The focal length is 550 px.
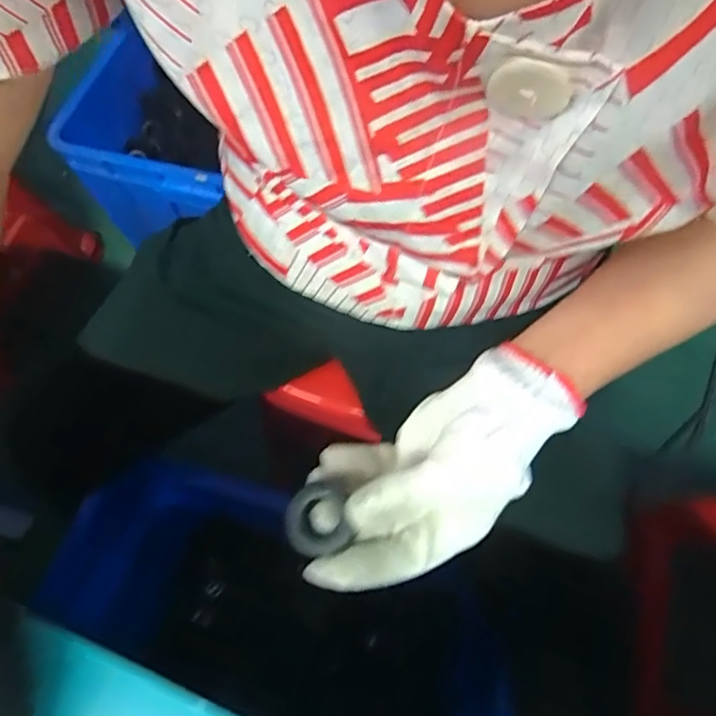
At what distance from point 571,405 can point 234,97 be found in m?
0.23

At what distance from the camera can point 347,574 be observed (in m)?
0.29

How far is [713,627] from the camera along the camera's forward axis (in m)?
0.53

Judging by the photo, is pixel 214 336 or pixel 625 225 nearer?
pixel 625 225

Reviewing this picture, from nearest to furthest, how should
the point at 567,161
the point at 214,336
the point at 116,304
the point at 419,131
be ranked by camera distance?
the point at 567,161 → the point at 419,131 → the point at 214,336 → the point at 116,304

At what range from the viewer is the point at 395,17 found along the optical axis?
211 mm

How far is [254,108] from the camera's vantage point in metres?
0.24

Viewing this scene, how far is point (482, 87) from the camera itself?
21.5cm

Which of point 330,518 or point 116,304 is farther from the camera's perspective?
point 116,304

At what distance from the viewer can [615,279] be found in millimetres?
334

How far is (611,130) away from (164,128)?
95.0cm

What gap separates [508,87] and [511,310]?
0.653ft

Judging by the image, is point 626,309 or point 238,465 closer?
point 626,309

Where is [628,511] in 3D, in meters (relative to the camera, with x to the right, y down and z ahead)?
(0.325, 0.185, 0.664)

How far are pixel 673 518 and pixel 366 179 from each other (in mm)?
569

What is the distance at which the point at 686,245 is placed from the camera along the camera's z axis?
1.053 ft

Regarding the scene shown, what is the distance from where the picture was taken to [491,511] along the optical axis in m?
0.30

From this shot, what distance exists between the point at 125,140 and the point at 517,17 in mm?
1008

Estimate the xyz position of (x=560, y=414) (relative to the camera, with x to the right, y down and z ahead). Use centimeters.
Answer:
(10.9, 3.1, 29.8)

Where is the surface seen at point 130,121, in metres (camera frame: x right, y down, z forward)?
(-0.418, -0.435, 1.012)

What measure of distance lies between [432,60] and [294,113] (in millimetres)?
66

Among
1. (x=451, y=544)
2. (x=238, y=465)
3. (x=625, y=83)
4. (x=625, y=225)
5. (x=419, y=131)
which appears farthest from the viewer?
(x=238, y=465)

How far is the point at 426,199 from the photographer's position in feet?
0.85
